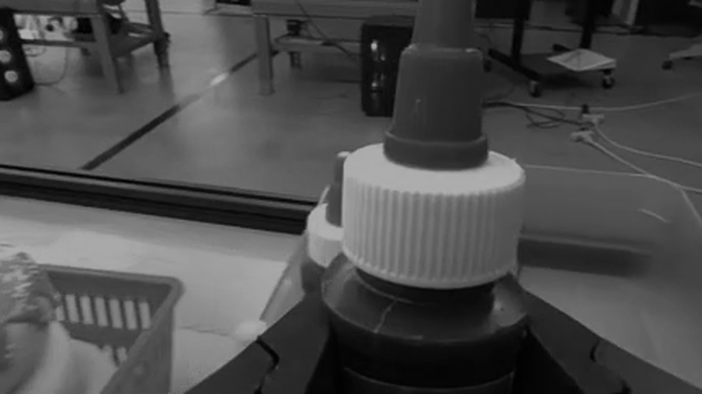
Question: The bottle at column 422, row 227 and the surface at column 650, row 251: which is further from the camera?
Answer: surface at column 650, row 251

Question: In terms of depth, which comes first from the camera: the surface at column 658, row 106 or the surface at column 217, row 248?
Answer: surface at column 217, row 248

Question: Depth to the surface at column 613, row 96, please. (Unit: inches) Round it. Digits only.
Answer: 124

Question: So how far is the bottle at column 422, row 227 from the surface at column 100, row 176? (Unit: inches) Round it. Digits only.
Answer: 15

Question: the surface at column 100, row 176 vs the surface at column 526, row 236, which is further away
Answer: surface at column 100, row 176

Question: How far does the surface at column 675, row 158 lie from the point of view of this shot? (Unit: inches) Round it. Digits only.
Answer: 95

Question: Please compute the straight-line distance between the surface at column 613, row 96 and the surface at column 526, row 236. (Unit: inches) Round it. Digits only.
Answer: 128

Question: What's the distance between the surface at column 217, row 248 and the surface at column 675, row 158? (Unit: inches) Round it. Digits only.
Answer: 103

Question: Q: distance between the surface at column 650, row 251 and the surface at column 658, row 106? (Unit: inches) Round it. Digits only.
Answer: 126

